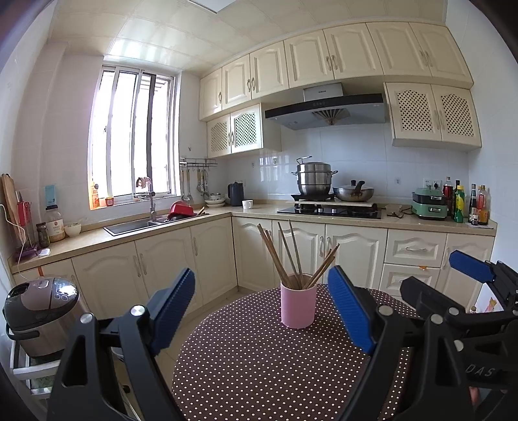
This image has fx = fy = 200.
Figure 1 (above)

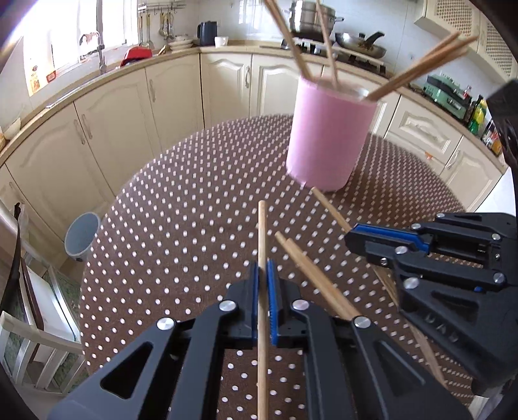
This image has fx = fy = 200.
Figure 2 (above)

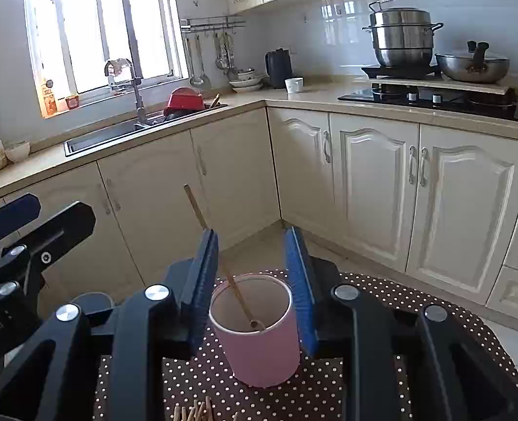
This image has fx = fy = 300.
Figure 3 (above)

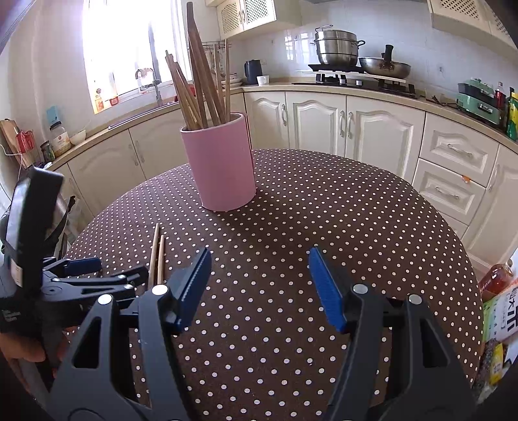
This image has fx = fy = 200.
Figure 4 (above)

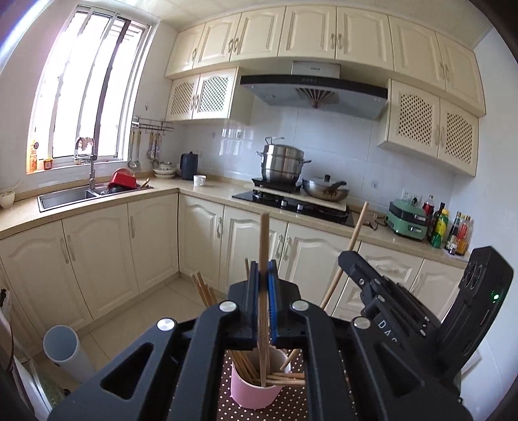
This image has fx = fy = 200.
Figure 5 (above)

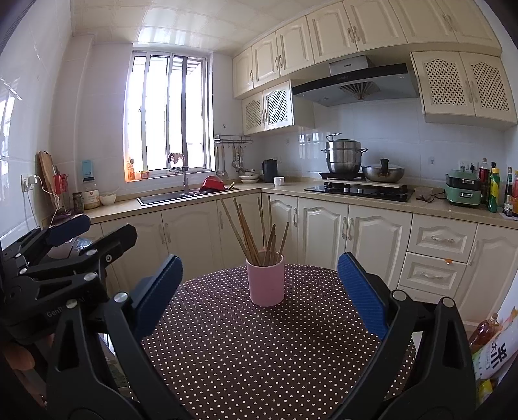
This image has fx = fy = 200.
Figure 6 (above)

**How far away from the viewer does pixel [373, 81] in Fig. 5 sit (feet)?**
Around 3.1 feet

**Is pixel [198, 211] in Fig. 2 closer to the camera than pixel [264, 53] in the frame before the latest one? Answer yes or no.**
Yes

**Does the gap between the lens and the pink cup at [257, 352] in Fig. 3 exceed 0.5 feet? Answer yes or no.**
Yes

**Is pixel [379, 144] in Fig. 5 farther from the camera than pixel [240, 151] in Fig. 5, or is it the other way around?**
Pixel [240, 151] in Fig. 5

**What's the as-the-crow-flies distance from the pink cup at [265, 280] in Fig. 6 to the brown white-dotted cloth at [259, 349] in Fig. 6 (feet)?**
Around 0.5 feet

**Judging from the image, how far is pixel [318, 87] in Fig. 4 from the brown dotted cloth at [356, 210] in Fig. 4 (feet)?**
Around 3.1 feet

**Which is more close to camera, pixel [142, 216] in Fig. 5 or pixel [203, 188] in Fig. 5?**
Pixel [142, 216] in Fig. 5

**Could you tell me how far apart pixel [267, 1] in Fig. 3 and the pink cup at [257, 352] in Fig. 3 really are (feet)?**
Around 5.8 feet

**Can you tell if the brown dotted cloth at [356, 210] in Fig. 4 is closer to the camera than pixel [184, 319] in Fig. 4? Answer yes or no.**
No

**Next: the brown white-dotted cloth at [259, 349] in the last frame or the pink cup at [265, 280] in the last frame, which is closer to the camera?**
The brown white-dotted cloth

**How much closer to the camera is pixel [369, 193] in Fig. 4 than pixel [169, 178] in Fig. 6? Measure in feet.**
4.9 feet

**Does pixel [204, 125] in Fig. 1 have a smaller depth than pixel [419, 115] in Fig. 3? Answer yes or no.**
No

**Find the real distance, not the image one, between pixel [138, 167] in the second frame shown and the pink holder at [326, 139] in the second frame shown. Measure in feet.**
Around 3.9 feet

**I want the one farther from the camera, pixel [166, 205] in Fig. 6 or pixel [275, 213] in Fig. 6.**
Pixel [275, 213] in Fig. 6

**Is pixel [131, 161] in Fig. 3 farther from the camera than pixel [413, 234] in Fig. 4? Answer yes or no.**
Yes

